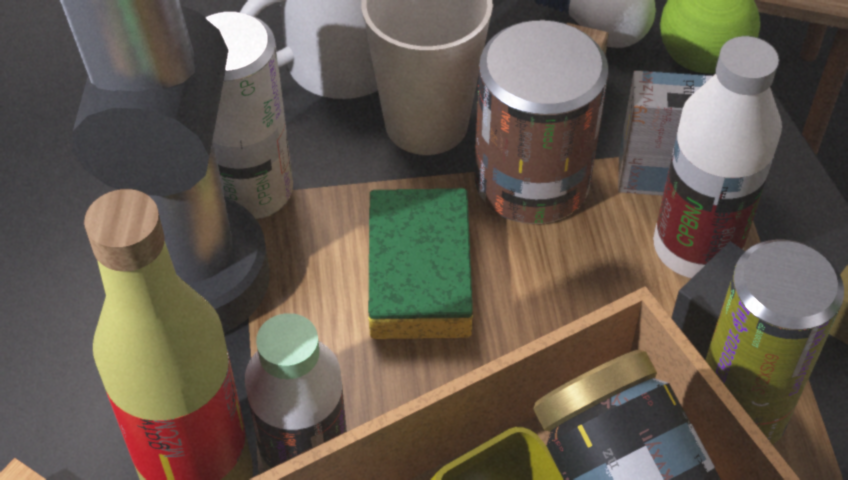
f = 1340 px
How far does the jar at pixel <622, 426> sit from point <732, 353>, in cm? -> ~10.5 centimeters
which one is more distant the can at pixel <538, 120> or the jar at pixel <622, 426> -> The can
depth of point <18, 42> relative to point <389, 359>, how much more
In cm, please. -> ~15.4 centimeters
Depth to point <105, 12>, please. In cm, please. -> ~59.6 centimeters
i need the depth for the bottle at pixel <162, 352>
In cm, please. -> ~59.3 centimeters
